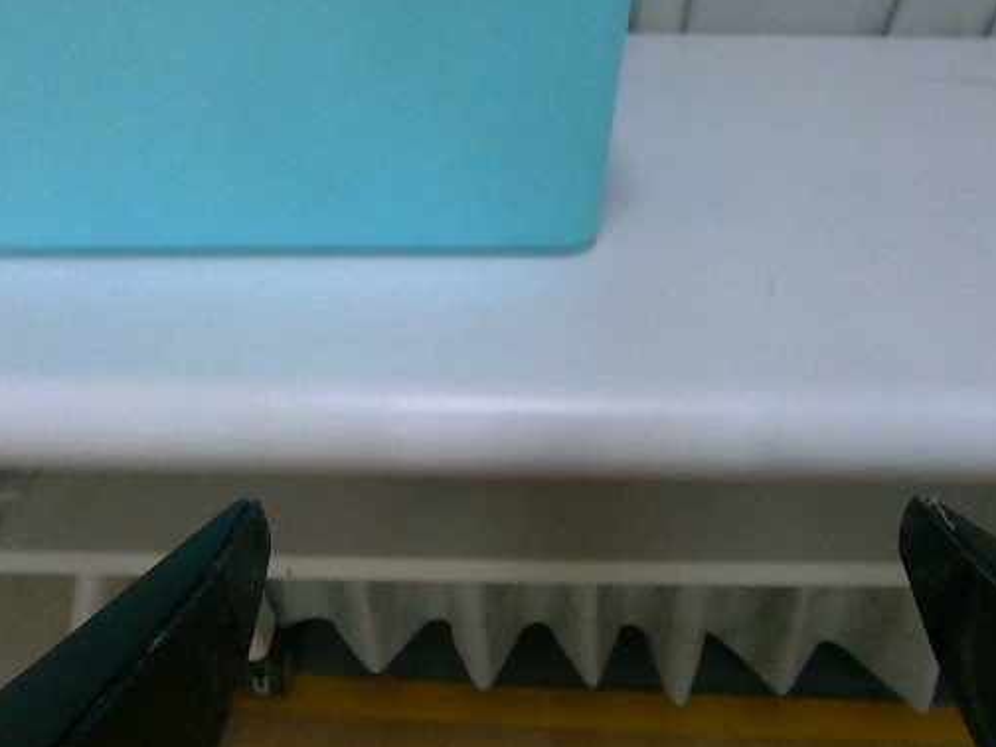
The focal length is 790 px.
how much sideways and how much vertical for the gripper to target the teal box at (244,62)
Give it in cm. Round it. Reply in plain English.
Answer:
9 cm to the left and 2 cm up should do it.
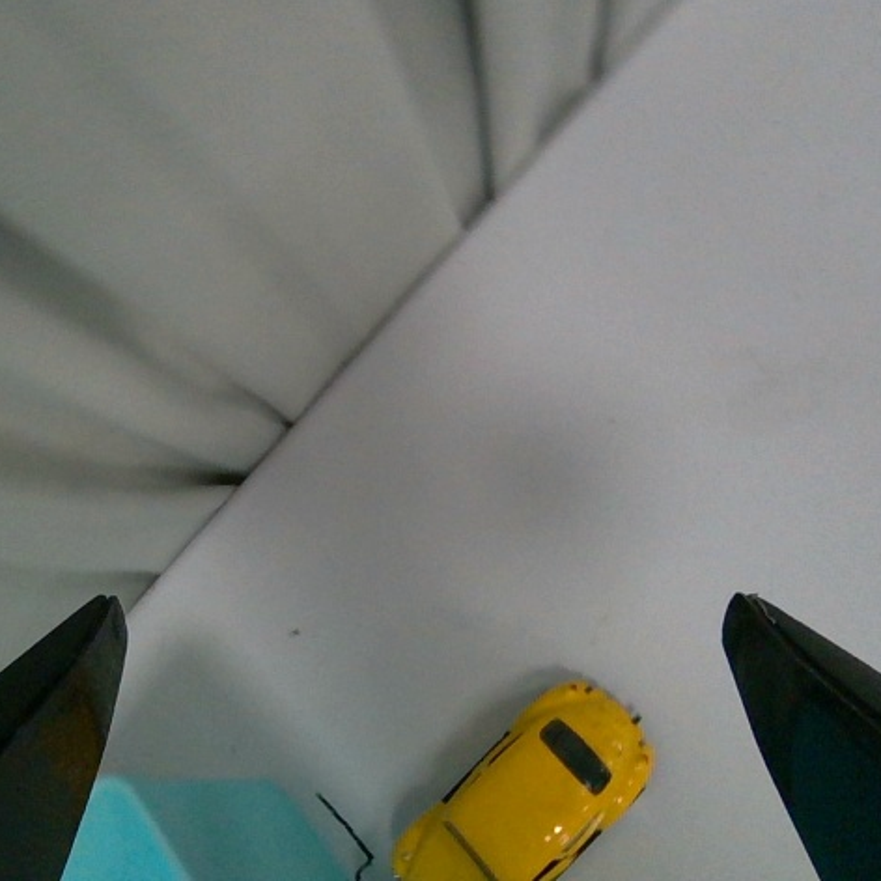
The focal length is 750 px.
how much sideways and how much vertical for the gripper to target the toy at (534,794)
Give it in cm. Round it. Reply in plain English.
Answer:
5 cm to the right and 15 cm down should do it.
